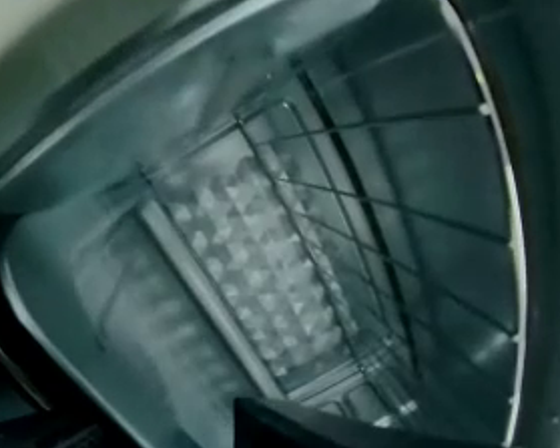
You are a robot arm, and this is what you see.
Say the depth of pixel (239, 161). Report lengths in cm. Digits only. 27.2
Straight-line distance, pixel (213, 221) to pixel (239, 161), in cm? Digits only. 6.0
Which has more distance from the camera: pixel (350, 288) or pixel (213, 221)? pixel (350, 288)
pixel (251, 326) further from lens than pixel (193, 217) yes
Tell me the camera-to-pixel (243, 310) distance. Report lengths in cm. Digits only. 30.5
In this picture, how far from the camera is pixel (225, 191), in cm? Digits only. 27.4
